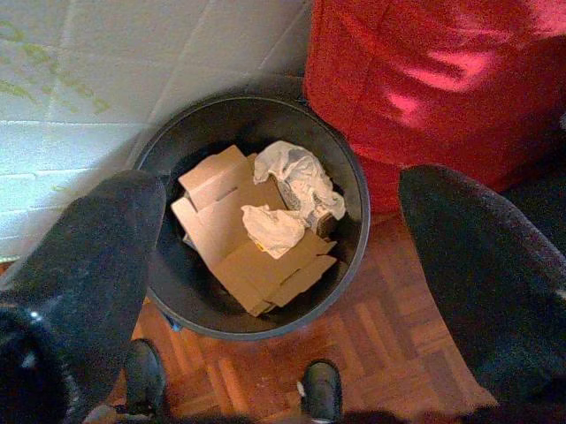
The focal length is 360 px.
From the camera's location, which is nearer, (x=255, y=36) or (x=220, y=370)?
(x=255, y=36)

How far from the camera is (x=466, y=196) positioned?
7.6 cm

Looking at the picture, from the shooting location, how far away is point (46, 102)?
1.165 ft

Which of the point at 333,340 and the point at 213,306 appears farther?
the point at 333,340

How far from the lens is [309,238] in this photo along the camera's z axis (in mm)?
587

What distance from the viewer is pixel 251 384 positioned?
671 millimetres

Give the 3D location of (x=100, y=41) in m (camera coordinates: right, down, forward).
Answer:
(-0.160, -0.147, 0.312)

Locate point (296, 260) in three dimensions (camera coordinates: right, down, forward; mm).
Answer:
(23, 83, 569)

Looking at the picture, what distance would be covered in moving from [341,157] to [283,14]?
0.597ft

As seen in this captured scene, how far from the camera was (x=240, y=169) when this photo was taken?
0.579m

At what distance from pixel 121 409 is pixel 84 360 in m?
0.700

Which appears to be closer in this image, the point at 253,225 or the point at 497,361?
the point at 497,361

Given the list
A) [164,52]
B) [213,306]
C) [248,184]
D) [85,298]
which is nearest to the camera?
[85,298]

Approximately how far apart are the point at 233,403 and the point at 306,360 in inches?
6.19

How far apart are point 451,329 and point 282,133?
48.1 cm

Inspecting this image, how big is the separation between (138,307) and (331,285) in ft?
1.243

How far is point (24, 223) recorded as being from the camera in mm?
582

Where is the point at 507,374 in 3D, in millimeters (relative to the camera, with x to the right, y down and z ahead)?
(41, 31, 65)

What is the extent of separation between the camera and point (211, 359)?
27.07 inches

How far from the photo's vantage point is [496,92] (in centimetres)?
33.1

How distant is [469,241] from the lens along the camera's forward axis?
0.235 feet

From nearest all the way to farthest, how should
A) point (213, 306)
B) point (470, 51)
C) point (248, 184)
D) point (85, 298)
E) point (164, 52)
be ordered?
1. point (85, 298)
2. point (470, 51)
3. point (164, 52)
4. point (213, 306)
5. point (248, 184)
